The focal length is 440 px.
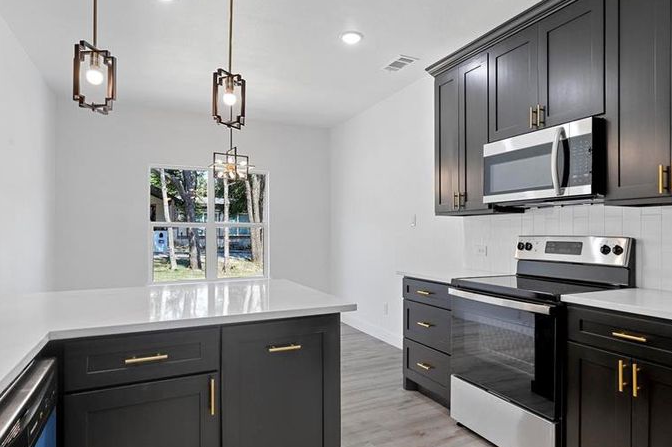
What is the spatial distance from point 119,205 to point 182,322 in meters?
4.25

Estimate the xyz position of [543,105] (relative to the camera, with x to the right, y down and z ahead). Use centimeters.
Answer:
(125, -71, 261)

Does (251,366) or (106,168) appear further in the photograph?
(106,168)

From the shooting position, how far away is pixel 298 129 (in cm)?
634

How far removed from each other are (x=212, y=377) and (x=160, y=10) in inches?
96.8

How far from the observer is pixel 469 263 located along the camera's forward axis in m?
3.76

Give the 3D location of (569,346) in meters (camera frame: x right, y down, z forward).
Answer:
(1.17, 0.62, 2.16)

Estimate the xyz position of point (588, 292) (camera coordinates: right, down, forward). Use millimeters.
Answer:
(1318, 360, 2252)

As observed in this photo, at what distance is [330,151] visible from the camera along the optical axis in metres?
6.51

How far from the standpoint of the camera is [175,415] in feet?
5.57

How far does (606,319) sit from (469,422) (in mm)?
1187

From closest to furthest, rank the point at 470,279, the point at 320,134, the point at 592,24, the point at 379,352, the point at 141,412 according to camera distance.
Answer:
the point at 141,412 → the point at 592,24 → the point at 470,279 → the point at 379,352 → the point at 320,134

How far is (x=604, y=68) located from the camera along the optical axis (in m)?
2.26

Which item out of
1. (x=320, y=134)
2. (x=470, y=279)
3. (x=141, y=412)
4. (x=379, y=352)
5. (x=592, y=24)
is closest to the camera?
(x=141, y=412)

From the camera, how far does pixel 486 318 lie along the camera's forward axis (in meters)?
2.64

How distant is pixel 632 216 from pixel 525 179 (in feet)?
2.02

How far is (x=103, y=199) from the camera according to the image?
209 inches

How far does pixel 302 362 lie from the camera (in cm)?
188

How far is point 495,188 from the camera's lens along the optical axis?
2.95m

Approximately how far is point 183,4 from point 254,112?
270 cm

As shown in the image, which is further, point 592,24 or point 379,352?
point 379,352

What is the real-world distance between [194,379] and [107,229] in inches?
167

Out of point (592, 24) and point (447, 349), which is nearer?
point (592, 24)
